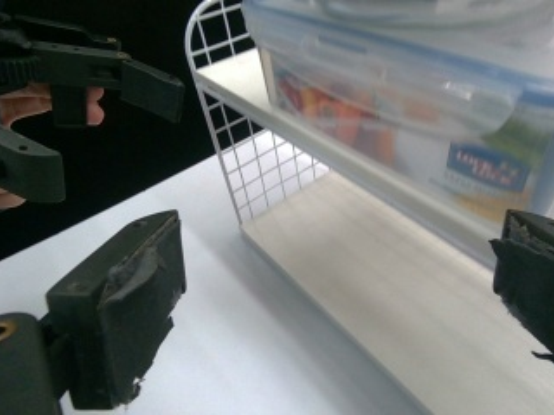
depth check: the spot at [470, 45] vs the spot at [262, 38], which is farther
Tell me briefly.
I think the spot at [262, 38].

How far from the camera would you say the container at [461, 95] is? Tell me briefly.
Approximately 12.8 centimetres.

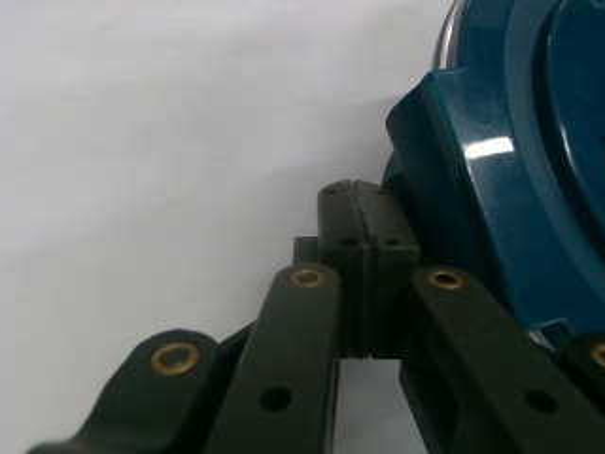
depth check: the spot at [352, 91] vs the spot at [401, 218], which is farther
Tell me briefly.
I think the spot at [352, 91].

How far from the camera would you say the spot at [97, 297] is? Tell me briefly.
Approximately 13.4 centimetres.

